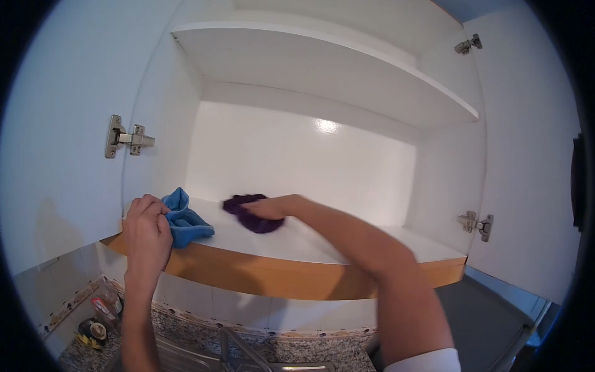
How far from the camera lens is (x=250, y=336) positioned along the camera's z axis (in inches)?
21.99

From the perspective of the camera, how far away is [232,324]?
1.816 ft

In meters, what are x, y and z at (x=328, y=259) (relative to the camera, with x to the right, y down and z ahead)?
(0.045, 0.105, 0.260)

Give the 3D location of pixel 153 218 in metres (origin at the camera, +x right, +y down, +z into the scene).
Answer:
(-0.191, 0.045, 0.201)

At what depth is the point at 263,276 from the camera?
0.833 ft

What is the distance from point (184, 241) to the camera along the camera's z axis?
22.2 cm

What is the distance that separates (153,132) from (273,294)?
50.2 centimetres

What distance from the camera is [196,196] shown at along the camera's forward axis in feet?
1.582

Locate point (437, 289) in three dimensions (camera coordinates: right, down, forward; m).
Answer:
(0.330, 0.243, 0.312)

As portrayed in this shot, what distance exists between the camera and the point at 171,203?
27.4cm

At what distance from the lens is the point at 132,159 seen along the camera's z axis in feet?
0.756

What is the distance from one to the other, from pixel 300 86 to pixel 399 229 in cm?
54.1

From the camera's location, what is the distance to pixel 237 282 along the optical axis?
10.02 inches

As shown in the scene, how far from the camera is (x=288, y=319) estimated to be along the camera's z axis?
582mm
